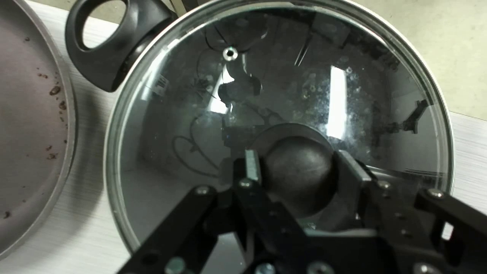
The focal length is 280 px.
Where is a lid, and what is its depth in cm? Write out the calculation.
Pixel: (257, 65)
Edges: (107, 137), (433, 79)
Apparent size = √((433 − 107)² + (137 − 79)²) = 331 px
Physical size ≈ 25.0 cm
Distance from the camera = focal length × physical size ÷ apparent size = 280 × 25.0 ÷ 331 = 21.1 cm
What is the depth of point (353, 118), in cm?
21.6
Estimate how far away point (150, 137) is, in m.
0.216
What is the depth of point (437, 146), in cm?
21.3
